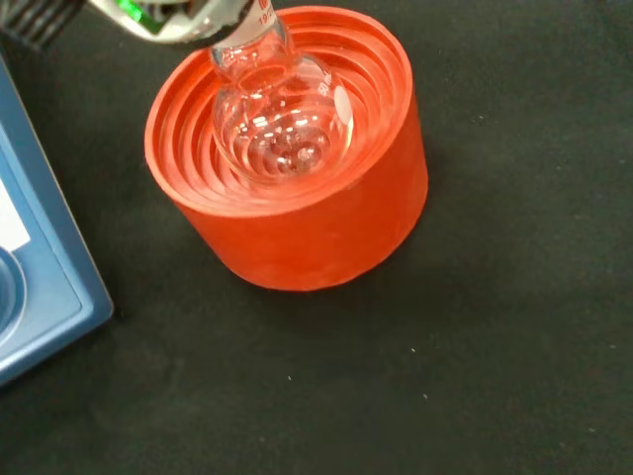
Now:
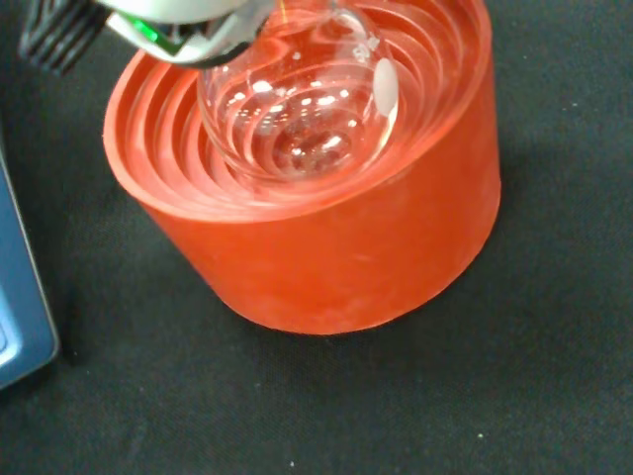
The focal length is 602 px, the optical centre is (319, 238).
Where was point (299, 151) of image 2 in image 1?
[282, 159]
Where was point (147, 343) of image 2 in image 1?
[176, 303]
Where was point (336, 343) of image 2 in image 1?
[315, 296]
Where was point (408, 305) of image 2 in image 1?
[365, 267]
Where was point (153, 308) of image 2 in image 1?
[178, 277]
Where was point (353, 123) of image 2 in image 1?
[322, 138]
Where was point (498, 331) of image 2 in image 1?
[426, 281]
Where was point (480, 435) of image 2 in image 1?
[413, 350]
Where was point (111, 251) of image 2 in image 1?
[139, 236]
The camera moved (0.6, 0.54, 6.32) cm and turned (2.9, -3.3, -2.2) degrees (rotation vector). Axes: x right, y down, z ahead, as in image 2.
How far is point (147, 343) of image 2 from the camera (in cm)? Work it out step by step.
In image 1: (176, 303)
Lens distortion: small
Corrected for the turn = (176, 303) rotated by (-2.9, 3.3, 2.2) degrees = (208, 328)
Parallax in x = 208 - 147 = 61 px
Pixels from centre = 208 - 319 = -111 px
Depth = (focal length * move right - pixels from centre * move ahead) / parallax = (602 * 0.6 - (-111) * 6.32) / 61 = (361.2 - (-701.52)) / 61 = 1062.72 / 61 = 17.4 cm
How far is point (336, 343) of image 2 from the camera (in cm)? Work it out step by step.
In image 1: (315, 296)
Lens distortion: small
Corrected for the turn = (315, 296) rotated by (-2.9, 3.3, 2.2) degrees = (347, 327)
Parallax in y = 327 - 343 = -16 px
Pixels from centre = 327 - 238 = 89 px
Depth = (focal length * move down - pixels from centre * move ahead) / parallax = (602 * 0.54 - 89 * 6.32) / (-16) = (325.08 - 562.48) / (-16) = -237.4 / (-16) = 14.8 cm
